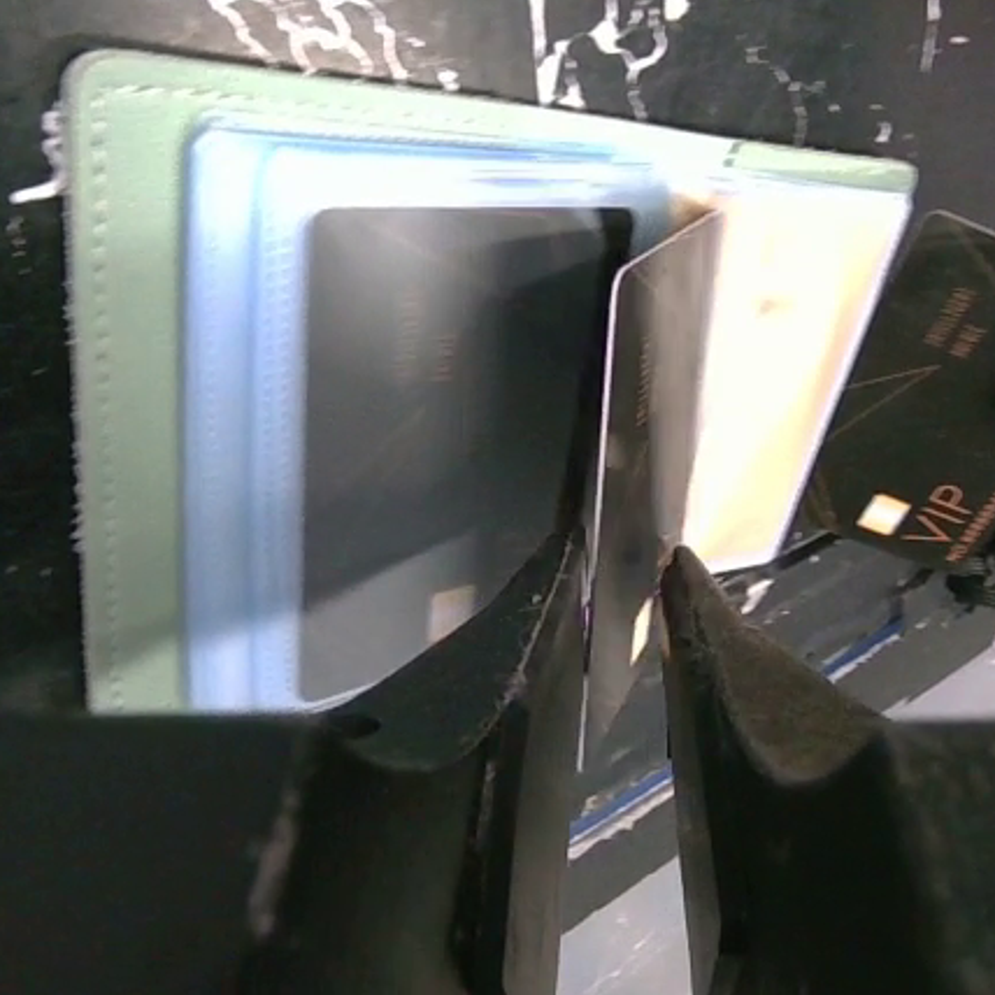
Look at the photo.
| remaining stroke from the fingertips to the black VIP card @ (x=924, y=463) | 5.3 cm. |
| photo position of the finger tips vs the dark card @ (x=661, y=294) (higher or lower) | Lower. |
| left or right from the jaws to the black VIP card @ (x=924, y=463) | Right. |
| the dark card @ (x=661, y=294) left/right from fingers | Right 0.7 cm. |
